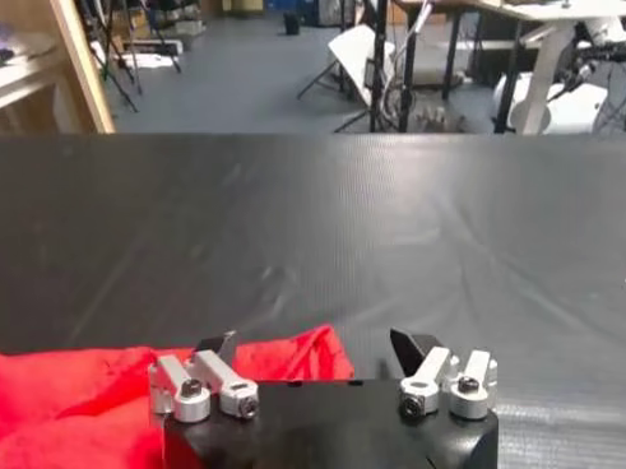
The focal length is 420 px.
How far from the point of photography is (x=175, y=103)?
317.1 cm

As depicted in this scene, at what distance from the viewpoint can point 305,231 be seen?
33.4cm

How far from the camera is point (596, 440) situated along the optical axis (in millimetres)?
195

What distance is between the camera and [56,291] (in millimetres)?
284

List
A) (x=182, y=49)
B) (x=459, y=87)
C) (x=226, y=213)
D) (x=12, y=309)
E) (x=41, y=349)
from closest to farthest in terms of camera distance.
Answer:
(x=41, y=349) < (x=12, y=309) < (x=226, y=213) < (x=459, y=87) < (x=182, y=49)

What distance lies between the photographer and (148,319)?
261 mm

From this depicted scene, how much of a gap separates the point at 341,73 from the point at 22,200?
10.392 feet

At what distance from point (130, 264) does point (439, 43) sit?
3.83m

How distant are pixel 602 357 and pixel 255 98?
3204mm

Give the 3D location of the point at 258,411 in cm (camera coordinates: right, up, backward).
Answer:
(-1.9, -6.2, -14.5)

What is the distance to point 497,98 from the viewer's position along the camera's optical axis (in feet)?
8.26

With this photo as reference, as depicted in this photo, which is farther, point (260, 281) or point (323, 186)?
point (323, 186)

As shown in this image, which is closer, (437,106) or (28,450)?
(28,450)

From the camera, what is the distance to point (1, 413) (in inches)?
7.24

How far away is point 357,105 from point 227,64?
1761mm

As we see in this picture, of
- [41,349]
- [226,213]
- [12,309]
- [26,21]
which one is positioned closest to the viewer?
[41,349]

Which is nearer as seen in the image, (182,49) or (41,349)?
(41,349)

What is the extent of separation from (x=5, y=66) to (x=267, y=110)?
85.93 inches

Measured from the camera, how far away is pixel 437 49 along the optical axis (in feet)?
11.55

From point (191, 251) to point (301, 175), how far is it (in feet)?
0.47

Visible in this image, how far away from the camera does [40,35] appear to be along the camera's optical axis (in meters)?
1.00

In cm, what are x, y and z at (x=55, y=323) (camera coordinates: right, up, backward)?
(-16.5, -5.6, -25.9)

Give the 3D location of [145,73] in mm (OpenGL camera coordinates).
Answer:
(-1582, 1524, -3917)
